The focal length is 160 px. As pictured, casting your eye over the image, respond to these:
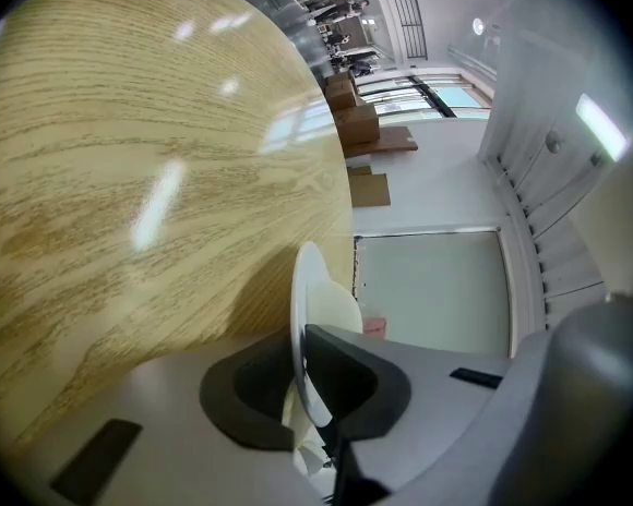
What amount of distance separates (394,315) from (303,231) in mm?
2104

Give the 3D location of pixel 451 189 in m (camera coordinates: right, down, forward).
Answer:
(1.895, -0.861, 1.887)

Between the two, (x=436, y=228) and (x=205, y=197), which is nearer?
(x=205, y=197)

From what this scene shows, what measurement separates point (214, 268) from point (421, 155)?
122.93 inches

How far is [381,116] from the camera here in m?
3.145

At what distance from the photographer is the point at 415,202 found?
2.039 meters

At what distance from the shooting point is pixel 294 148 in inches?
5.57

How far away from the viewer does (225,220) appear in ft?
0.245

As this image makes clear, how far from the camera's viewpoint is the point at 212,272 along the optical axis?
0.068 m

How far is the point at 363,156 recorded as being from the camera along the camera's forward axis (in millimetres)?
2346

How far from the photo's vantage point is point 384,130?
2.273 meters

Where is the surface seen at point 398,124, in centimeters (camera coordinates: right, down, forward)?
(158.3, -235.1, 244.0)

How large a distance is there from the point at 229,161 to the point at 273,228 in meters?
0.054

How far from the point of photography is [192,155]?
0.055 meters

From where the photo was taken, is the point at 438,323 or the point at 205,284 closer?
the point at 205,284

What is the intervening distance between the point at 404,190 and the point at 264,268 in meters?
2.565

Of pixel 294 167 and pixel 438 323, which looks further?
pixel 438 323

